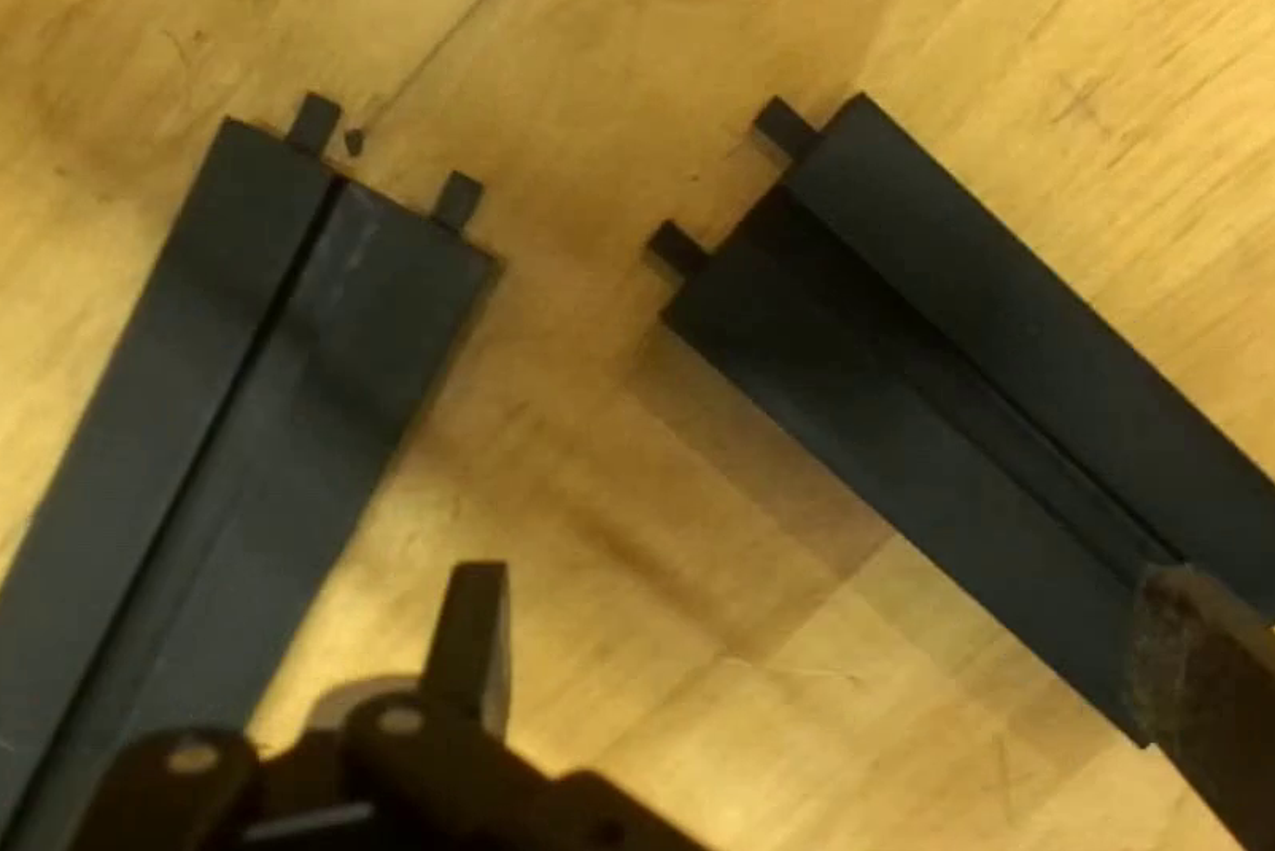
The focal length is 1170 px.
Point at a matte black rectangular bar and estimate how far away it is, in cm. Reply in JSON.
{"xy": [250, 209], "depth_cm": 25.4}
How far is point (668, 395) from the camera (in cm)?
27.0
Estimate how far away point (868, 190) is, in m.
0.244
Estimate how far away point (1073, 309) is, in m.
0.248
